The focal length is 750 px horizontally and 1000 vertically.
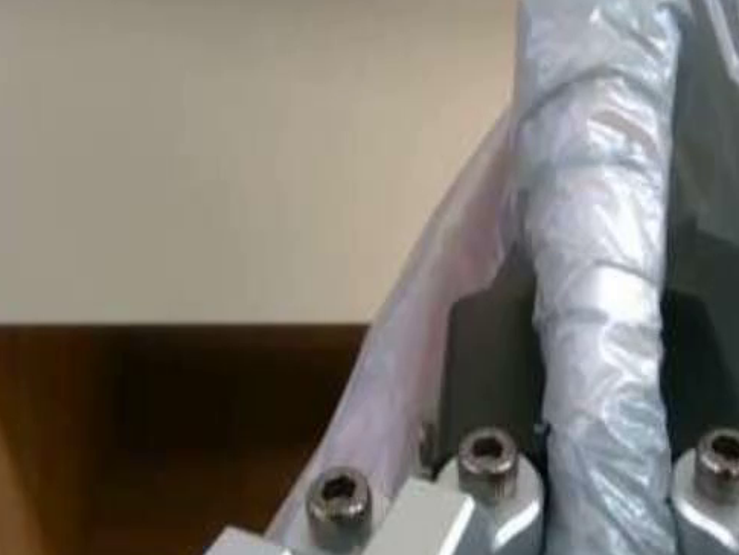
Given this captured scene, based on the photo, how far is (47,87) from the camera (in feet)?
0.878

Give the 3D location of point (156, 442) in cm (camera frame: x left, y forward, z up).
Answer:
(15.5, 58.6, -9.2)

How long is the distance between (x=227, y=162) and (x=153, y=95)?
0.030 metres

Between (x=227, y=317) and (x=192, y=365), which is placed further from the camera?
(x=192, y=365)

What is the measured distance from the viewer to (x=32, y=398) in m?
0.386

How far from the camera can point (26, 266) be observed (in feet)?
0.961

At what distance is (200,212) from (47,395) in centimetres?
16.9

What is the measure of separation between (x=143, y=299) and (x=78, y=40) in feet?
0.254

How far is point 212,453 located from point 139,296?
296 mm

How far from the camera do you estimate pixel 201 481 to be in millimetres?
562

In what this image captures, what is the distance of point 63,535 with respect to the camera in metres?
0.442

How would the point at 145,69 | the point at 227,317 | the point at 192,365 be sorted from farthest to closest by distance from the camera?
the point at 192,365 > the point at 227,317 > the point at 145,69

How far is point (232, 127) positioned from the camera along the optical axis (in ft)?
0.914

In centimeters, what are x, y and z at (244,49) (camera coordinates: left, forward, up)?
(4.2, 26.8, 6.0)

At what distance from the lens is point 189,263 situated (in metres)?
0.299

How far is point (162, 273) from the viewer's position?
0.982 ft
